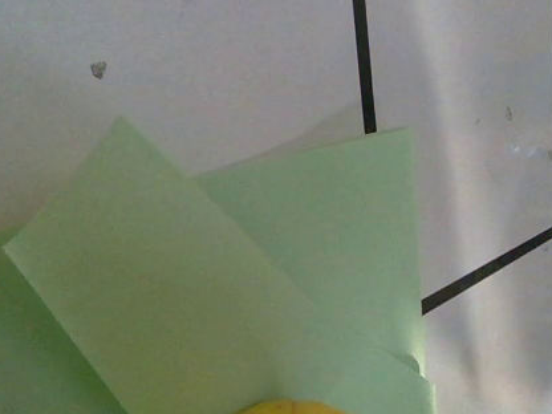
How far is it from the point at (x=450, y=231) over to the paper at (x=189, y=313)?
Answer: 7.8 centimetres
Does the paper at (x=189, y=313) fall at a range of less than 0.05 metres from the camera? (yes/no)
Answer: no
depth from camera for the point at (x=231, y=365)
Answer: 8.4 centimetres
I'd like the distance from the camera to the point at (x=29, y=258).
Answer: 6.4 centimetres
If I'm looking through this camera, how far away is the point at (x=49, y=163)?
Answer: 6.7 centimetres
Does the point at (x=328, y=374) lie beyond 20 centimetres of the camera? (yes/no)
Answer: no
